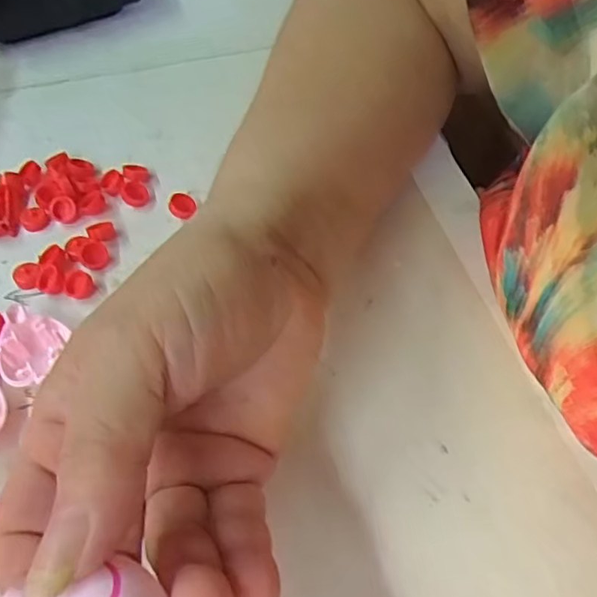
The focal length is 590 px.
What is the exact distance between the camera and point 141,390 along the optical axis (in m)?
0.142

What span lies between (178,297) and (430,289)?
0.470ft

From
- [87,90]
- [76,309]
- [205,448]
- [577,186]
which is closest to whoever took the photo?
[205,448]

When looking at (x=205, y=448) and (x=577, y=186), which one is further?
(x=577, y=186)

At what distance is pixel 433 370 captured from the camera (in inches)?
9.44

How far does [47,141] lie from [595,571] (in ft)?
1.057

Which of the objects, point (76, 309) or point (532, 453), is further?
point (76, 309)

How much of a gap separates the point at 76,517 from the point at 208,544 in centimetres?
3.8

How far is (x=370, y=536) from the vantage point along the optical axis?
0.644 feet

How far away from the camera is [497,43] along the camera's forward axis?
24.7 centimetres

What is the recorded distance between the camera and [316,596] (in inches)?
7.22

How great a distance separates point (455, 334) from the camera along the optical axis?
252 millimetres

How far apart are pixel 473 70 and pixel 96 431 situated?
26.1 cm

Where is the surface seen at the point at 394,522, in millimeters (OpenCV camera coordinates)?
(33, 77, 199)

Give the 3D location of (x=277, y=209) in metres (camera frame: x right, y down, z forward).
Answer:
(-0.007, -0.027, 0.186)

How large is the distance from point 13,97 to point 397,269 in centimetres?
24.7

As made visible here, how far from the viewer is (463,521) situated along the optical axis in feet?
0.653

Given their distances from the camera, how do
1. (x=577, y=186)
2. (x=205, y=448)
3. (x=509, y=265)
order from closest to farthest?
(x=205, y=448)
(x=577, y=186)
(x=509, y=265)

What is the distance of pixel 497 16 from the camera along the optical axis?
0.781ft

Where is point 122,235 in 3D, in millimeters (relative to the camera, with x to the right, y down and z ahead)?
(-83, -29, 284)

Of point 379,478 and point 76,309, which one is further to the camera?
point 76,309

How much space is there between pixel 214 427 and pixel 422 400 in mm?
90

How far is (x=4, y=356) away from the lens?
0.230m
